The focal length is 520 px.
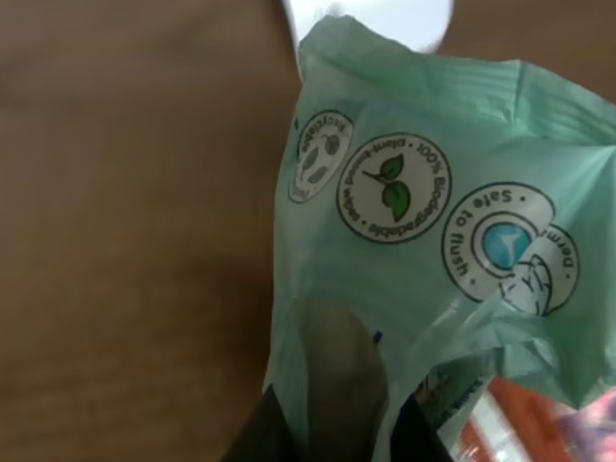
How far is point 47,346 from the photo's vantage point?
23.3 cm

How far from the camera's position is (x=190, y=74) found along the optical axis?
293 millimetres

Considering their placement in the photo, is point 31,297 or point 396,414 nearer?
point 396,414

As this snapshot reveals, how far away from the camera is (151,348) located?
23.0 centimetres

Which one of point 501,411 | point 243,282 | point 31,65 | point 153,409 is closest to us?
point 501,411

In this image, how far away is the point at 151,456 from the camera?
212 millimetres

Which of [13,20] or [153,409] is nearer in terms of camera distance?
[153,409]

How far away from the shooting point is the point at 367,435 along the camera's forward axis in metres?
0.08

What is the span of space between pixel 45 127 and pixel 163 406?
16.4 cm

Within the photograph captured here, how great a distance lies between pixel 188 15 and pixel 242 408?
0.23 metres

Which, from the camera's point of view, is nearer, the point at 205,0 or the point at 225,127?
the point at 225,127

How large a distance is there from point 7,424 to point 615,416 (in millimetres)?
229

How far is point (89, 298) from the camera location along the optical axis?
241mm

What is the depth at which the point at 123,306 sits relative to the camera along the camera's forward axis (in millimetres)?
239

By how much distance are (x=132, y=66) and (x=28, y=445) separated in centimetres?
19.9

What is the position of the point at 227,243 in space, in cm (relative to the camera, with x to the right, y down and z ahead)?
(-3.8, 0.6, 24.9)

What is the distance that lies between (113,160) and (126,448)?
0.14 m

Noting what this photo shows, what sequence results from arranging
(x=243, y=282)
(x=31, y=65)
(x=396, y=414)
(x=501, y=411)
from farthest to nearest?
1. (x=31, y=65)
2. (x=243, y=282)
3. (x=501, y=411)
4. (x=396, y=414)

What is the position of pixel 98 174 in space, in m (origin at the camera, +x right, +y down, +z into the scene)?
(-0.106, -0.029, 0.269)

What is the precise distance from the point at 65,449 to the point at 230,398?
6.9 cm

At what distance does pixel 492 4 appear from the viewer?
30.4 centimetres

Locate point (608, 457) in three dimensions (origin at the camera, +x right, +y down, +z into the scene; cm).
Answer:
(9.0, 6.8, 15.3)

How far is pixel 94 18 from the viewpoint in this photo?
316 millimetres
